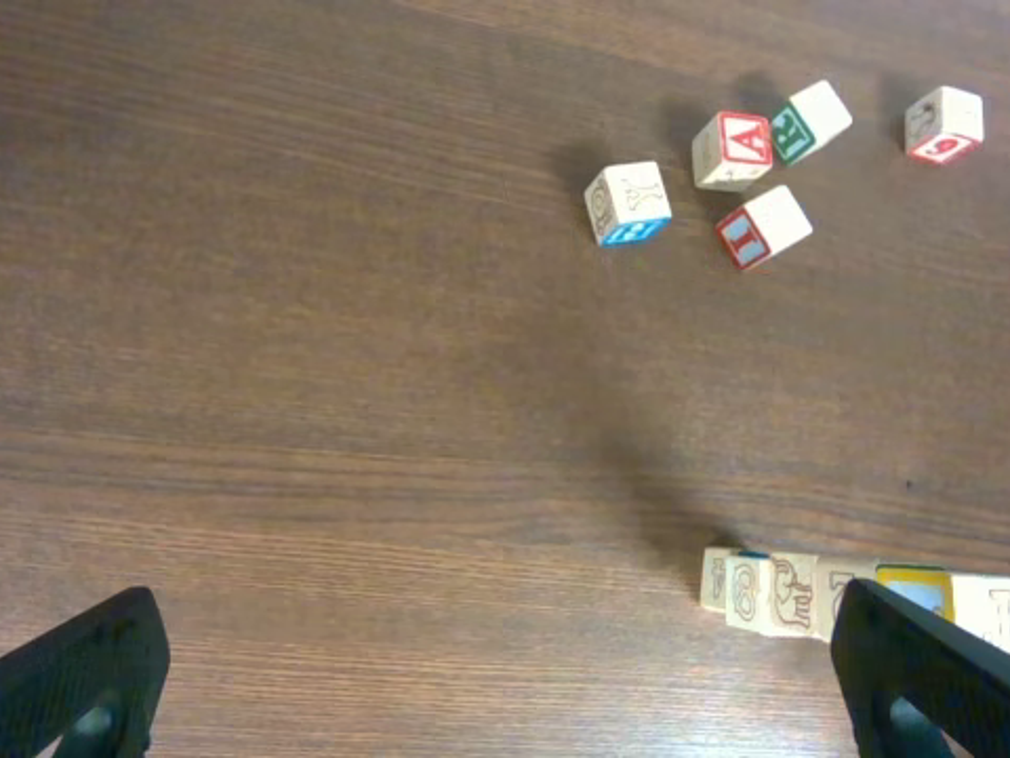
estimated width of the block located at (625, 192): 4 cm
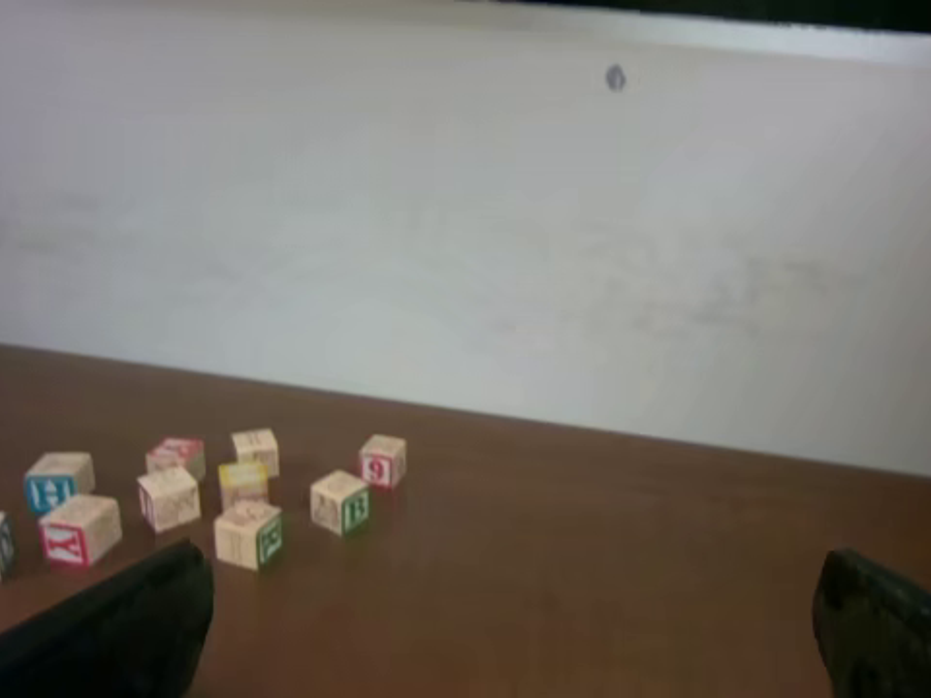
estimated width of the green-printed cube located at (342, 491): 4 cm
